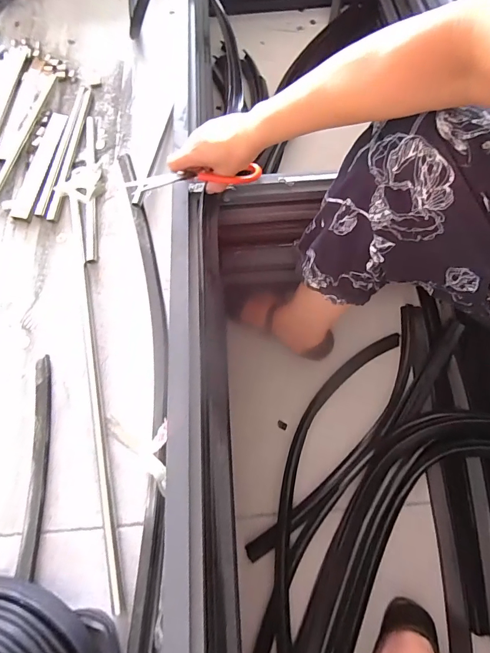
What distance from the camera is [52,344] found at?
771 mm

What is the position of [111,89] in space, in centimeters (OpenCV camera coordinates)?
(-38.8, -68.7, 98.9)

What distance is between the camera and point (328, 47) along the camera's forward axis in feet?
3.429

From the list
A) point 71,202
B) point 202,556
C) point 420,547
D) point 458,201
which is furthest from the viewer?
point 71,202

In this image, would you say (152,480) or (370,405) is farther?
(370,405)

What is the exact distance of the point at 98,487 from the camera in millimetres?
721

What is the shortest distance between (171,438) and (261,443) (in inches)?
12.17

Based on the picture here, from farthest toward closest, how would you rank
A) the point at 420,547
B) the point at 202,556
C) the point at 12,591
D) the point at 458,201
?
1. the point at 420,547
2. the point at 12,591
3. the point at 202,556
4. the point at 458,201

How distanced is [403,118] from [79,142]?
0.890 metres

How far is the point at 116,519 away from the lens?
2.305 feet

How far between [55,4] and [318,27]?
0.895 meters

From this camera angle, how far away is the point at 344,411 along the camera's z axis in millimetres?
830

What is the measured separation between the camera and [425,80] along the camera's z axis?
269 mm

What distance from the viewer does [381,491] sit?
71.2cm

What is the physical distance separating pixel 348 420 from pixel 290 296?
280mm

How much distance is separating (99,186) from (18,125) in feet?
1.014

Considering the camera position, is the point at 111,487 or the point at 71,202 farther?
the point at 71,202

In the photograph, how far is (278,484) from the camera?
73.2cm

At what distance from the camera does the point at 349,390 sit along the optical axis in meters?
0.835

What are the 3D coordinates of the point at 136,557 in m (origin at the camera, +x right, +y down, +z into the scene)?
(-0.178, 0.360, 0.691)

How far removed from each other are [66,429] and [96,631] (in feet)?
0.954

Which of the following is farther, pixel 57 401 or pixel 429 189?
pixel 57 401

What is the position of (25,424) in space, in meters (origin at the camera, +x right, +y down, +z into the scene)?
(-0.413, 0.172, 0.749)
